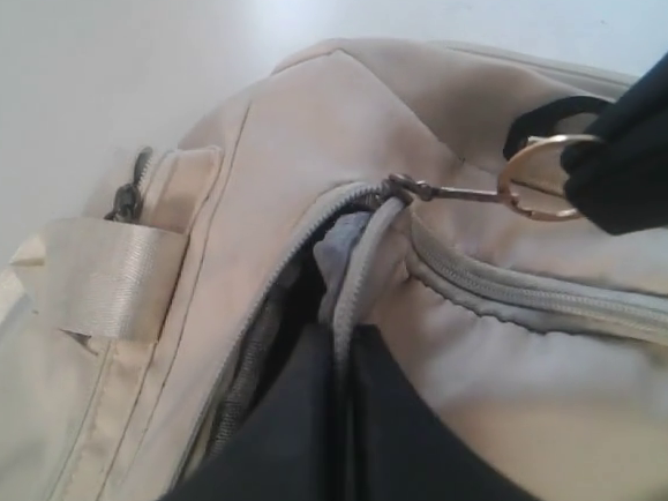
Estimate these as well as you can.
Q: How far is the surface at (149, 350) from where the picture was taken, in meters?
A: Approximately 0.198 m.
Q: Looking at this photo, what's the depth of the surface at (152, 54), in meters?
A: Approximately 0.409 m.
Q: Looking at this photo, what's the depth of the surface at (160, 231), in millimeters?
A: Approximately 194 mm.
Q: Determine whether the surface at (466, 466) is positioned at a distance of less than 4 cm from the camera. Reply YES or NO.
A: NO.
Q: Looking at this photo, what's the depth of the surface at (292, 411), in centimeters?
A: Approximately 8.4 cm.
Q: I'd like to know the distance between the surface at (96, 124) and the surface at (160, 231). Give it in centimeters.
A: Approximately 22.8 cm.
